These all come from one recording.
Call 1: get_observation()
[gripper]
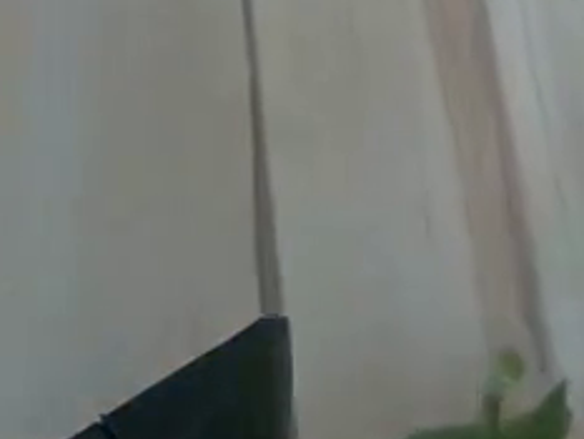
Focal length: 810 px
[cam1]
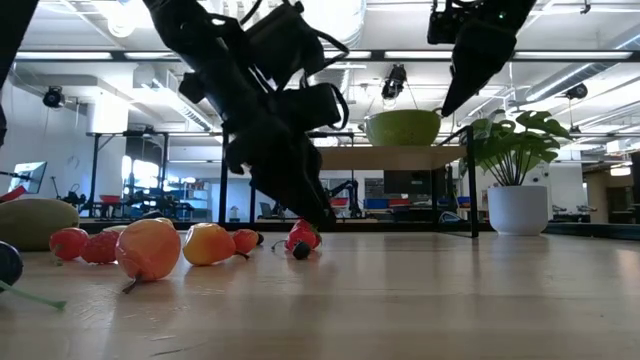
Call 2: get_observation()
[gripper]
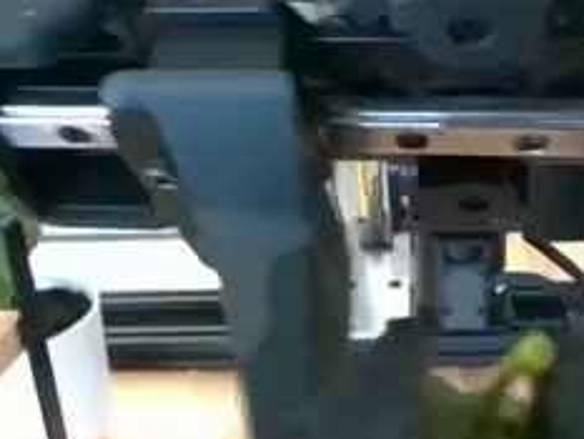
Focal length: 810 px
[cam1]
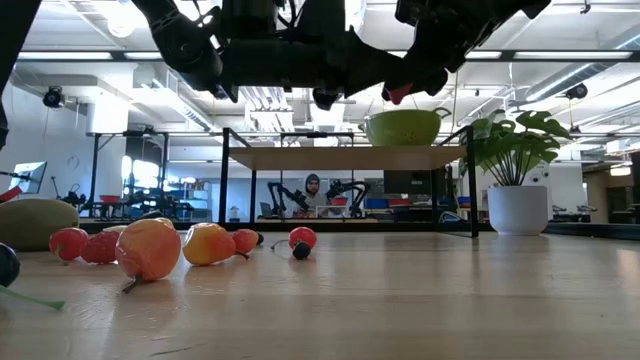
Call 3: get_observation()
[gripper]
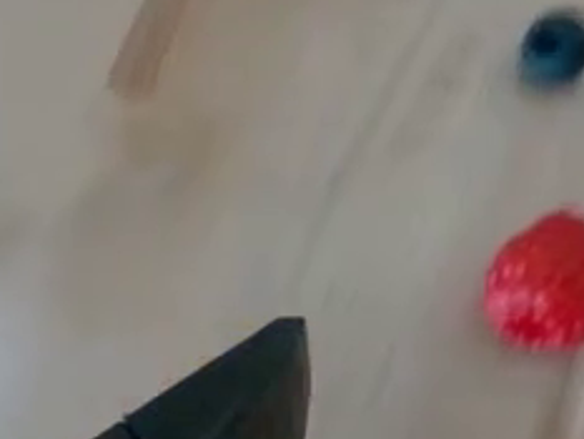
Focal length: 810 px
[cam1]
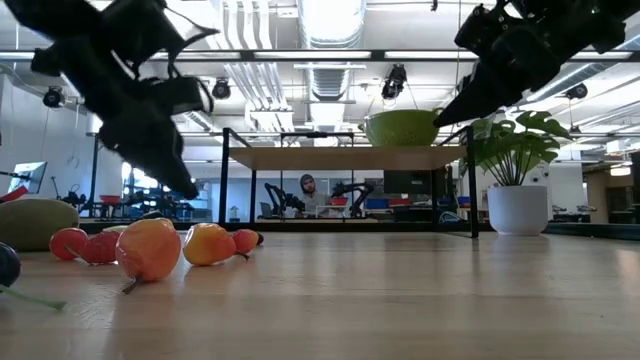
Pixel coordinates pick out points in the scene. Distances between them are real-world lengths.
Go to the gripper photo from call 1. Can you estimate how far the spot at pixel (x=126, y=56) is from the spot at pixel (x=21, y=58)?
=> Approximately 0.8 in.
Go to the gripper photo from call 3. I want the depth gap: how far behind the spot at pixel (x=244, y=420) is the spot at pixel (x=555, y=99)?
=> Approximately 3.7 in.
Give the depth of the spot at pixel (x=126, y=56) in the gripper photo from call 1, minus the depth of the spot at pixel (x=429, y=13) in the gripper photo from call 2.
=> 1.4 in.
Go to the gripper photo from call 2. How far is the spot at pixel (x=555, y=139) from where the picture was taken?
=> Approximately 5.1 in.
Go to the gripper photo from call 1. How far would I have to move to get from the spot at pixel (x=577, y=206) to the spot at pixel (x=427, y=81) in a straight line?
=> Approximately 1.4 in.
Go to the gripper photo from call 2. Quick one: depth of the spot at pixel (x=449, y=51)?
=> Approximately 4.9 in.
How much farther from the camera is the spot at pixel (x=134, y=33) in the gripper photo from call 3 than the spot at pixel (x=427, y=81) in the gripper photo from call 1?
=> 2.3 in.
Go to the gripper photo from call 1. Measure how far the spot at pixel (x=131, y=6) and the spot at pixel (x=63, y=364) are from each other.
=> Approximately 2.7 in.
